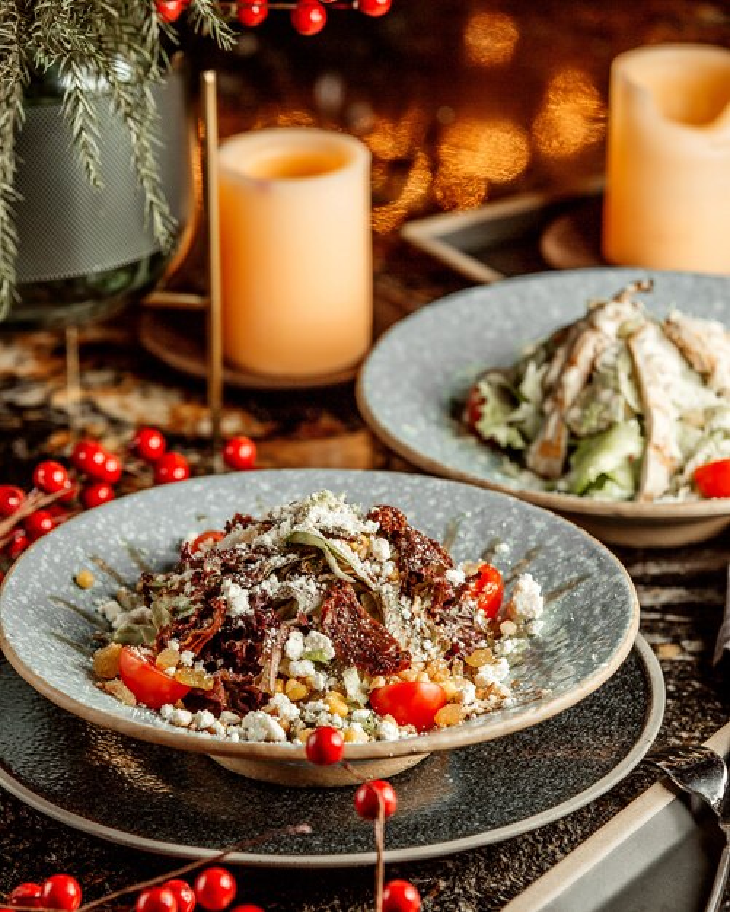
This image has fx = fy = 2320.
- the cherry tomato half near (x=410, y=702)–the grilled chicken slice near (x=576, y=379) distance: 25 cm
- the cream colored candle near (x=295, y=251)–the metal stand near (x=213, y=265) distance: 7 cm
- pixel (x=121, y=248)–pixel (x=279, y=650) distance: 27 cm
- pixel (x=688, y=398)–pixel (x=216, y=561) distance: 26 cm
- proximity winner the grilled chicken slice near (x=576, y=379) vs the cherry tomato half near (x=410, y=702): the cherry tomato half
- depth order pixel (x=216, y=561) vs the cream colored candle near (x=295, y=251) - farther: the cream colored candle near (x=295, y=251)
